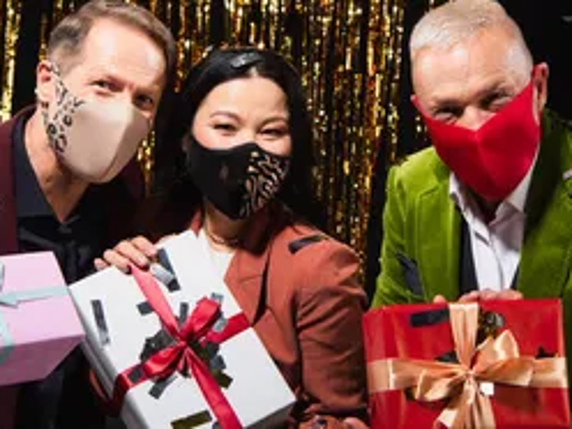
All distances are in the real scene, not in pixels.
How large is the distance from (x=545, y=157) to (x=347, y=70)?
173 cm

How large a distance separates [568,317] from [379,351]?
1.49 ft

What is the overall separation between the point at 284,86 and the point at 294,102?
4cm

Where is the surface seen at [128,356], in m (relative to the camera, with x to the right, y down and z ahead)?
(-0.33, 0.29, 3.10)

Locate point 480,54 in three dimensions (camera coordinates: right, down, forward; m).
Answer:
(0.40, -0.33, 3.04)

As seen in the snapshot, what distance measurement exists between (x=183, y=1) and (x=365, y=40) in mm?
599

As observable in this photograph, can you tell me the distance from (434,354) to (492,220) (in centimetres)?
48

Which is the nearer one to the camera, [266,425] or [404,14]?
[266,425]

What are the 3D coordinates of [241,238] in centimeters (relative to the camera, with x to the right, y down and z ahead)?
(-10, 6, 341)

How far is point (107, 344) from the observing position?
3094 millimetres

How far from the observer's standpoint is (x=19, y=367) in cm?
294

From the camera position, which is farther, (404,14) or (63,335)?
(404,14)

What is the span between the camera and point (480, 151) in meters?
3.04

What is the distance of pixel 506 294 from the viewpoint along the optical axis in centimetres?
294

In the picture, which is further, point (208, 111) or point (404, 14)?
point (404, 14)

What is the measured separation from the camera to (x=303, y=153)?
11.2 ft

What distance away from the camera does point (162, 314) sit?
3.12m

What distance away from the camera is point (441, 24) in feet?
10.2

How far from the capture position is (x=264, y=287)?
3301 mm

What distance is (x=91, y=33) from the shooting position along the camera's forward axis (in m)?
3.39

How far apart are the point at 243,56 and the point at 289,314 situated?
585mm
